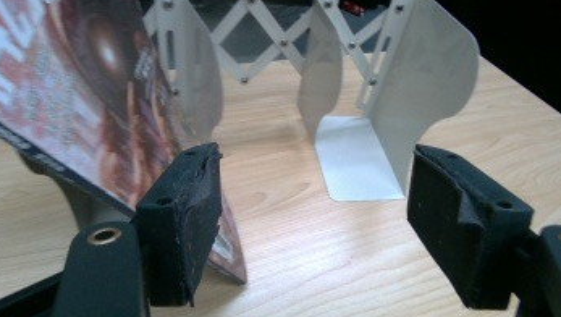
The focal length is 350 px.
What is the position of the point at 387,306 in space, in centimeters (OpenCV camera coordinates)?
(8.9, 12.3, 29.3)

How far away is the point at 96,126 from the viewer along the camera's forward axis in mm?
184

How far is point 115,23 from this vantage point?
246 mm

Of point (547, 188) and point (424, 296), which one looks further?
point (547, 188)

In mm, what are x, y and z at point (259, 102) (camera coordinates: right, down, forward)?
(-27, -73, 456)

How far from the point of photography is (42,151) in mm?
139

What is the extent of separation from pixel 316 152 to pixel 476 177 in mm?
327

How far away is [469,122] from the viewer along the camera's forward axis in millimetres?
494

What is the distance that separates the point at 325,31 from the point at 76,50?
20.8 centimetres

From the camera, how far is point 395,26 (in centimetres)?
37.5

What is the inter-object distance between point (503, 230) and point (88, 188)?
6.20 inches

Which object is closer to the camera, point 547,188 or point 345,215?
point 345,215

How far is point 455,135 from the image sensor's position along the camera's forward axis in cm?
46.7

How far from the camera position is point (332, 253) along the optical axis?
0.32 meters

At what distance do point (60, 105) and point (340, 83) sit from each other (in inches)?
8.33

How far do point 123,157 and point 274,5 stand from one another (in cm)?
228.9

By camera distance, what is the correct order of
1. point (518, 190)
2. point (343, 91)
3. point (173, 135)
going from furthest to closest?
point (343, 91), point (518, 190), point (173, 135)

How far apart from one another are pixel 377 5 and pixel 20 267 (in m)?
2.67

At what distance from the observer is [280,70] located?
1.700ft

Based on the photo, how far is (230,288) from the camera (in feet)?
0.94

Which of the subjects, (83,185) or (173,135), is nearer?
(83,185)

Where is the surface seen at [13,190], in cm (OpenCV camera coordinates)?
(-24.2, 2.9, 31.8)

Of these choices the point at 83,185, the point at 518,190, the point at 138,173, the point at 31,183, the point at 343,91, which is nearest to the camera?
the point at 83,185
